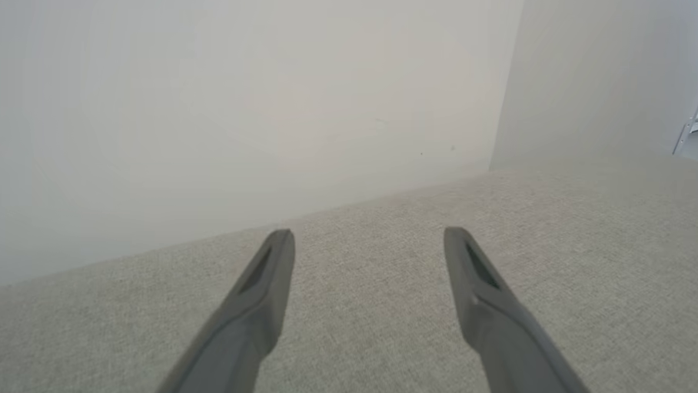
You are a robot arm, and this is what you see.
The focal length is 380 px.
Compare point (414,114) with point (119,175): which one is closer to the camera? -> point (119,175)
Which one's further back, point (124,302) or point (68,80)? -> point (68,80)
Depth of point (70,92) from the viewer? -> roughly 359 mm
If I'm looking through this camera, how far away is point (606,171)? -> roughly 389 mm
Quick one: depth of point (393,94)? -> roughly 530 mm
How long would a straight line from point (393,94) to point (124,302) be? -> roughly 415 mm
